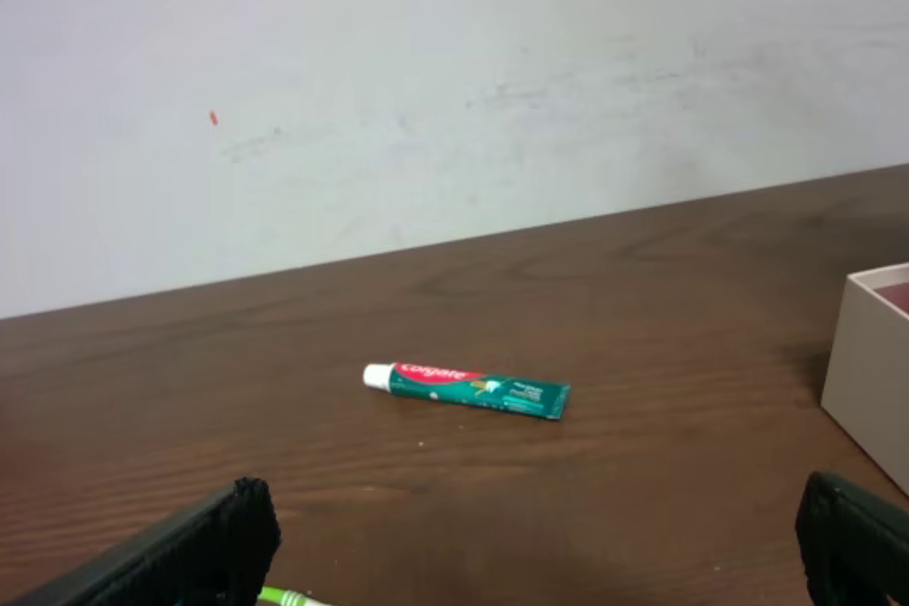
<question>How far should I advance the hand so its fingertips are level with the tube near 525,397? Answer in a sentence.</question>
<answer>Along the gripper's pointing direction, the tube near 525,397 lies ahead of the fingertips by 23.0 centimeters.</answer>
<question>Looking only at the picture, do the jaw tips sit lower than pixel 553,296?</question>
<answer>Yes.</answer>
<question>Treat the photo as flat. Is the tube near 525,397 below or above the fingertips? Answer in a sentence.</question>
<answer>In the photo, the tube near 525,397 is above the fingertips.</answer>
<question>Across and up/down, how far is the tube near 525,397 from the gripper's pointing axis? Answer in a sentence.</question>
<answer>In the gripper's frame, pointing the fingers straight at the tube near 525,397 calls for a shift of 0.1 centimeters to the right and 14.1 centimeters down.</answer>
